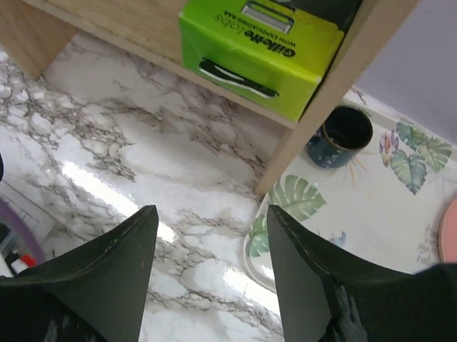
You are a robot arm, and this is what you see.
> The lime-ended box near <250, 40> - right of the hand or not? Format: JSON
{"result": true}
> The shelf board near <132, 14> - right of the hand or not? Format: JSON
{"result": false}
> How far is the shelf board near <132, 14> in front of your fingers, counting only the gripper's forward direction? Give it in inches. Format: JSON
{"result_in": 7.2}
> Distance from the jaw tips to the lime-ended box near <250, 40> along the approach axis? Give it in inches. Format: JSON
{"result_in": 4.1}
